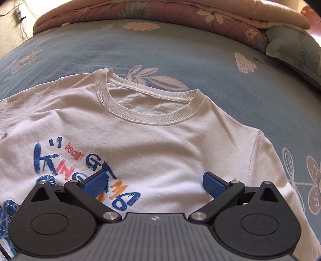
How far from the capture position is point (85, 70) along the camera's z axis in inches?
10.33

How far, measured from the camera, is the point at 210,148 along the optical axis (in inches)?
6.47

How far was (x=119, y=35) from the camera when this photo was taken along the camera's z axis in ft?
1.25

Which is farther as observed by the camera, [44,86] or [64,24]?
[64,24]

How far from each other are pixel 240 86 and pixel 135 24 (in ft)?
1.55

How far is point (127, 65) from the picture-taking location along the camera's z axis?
268 mm

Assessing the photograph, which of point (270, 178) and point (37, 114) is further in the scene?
point (37, 114)

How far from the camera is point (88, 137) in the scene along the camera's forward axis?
6.64 inches

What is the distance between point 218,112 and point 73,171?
19.8cm

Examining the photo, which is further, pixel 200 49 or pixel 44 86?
pixel 200 49

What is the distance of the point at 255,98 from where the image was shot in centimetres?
23.3

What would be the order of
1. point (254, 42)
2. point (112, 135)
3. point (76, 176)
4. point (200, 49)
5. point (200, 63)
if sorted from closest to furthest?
1. point (76, 176)
2. point (112, 135)
3. point (200, 63)
4. point (200, 49)
5. point (254, 42)

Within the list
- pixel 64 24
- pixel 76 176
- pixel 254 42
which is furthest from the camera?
pixel 64 24

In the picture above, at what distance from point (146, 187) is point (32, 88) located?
0.32 m

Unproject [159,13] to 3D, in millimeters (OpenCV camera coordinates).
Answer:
(15, -542, 490)

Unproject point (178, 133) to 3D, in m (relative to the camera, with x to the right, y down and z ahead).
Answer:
(0.027, -0.004, 0.174)

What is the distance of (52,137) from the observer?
6.62 inches

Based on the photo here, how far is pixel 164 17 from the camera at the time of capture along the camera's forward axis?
0.50 metres

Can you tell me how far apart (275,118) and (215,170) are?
180 millimetres

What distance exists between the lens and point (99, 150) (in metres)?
0.16

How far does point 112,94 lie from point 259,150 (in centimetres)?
22.2

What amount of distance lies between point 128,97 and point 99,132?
7.0 centimetres

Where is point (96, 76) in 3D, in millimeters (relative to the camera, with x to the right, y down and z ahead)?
(-103, -105, 229)
